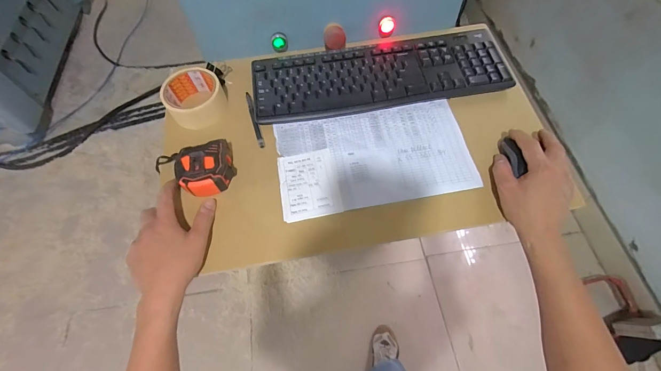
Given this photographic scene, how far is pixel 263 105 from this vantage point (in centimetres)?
53.2

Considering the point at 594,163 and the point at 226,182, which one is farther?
the point at 594,163

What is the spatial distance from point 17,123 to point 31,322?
108.3cm

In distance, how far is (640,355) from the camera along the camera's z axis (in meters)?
1.15

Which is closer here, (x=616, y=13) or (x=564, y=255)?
(x=564, y=255)

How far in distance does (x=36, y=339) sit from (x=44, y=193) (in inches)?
30.23

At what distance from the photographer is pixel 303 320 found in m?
1.40

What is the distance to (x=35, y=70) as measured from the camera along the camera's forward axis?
1861 millimetres

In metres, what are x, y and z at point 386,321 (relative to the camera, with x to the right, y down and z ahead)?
(0.240, 0.581, 1.397)

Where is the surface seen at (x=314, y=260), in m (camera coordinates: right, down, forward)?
(-0.072, 0.341, 1.491)

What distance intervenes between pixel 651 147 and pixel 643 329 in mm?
623

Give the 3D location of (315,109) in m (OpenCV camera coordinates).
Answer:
(-0.024, -0.125, 0.539)

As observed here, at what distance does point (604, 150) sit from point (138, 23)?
2.74 meters

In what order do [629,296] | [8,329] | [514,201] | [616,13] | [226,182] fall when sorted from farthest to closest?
[8,329]
[629,296]
[616,13]
[226,182]
[514,201]

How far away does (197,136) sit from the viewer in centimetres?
52.9

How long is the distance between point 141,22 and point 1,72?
858 millimetres

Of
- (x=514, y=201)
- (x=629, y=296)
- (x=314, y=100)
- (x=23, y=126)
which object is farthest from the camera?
(x=23, y=126)

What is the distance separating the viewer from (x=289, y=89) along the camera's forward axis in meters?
0.55

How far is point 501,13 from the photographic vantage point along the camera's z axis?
179.7 centimetres

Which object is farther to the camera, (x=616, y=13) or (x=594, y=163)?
(x=594, y=163)

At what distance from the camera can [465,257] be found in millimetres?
1462

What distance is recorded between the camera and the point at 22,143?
1826 mm

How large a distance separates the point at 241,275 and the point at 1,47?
5.560 ft
